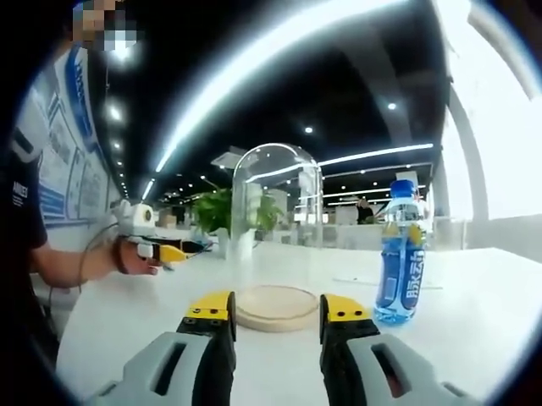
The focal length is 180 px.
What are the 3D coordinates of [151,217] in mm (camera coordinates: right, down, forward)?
(-258, 18, 296)

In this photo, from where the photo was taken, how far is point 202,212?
621 mm

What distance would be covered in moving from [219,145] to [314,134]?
2.060 m

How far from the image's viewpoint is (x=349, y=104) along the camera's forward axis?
7.742ft

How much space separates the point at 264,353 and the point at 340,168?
4.909 meters

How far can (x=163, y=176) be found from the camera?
485.9 centimetres

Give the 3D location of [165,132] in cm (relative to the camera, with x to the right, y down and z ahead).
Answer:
(-229.1, -155.4, 286.8)

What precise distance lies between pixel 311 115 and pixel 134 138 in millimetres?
3794

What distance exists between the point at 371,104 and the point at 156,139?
4.223 metres

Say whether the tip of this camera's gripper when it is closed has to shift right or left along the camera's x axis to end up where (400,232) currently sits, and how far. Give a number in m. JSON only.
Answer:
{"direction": "right", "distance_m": 0.147}

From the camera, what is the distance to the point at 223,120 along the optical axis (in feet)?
9.547

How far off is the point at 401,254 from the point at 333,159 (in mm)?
4179

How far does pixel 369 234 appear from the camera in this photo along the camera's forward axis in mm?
1022

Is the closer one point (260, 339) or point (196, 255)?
point (260, 339)

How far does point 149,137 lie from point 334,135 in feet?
12.862

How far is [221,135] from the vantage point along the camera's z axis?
336.4cm

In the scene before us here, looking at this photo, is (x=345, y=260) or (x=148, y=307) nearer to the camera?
(x=148, y=307)

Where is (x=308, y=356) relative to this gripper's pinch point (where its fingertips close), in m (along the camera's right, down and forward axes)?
(0.021, 0.101, 0.012)

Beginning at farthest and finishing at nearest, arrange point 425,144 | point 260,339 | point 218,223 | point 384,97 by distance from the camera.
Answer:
point 425,144, point 384,97, point 218,223, point 260,339

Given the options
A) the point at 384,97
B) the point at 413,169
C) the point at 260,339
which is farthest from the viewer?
the point at 413,169

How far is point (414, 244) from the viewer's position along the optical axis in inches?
7.01

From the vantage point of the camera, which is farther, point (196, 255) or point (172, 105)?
point (172, 105)

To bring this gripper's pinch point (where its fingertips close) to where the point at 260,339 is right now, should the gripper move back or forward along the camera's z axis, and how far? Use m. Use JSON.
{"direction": "forward", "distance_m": 0.048}

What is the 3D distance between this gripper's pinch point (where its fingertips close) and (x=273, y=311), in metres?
0.146

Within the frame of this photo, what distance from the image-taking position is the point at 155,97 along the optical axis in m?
1.954

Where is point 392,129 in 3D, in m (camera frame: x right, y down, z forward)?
(2.202, -1.529, 2.707)

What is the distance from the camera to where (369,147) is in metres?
3.424
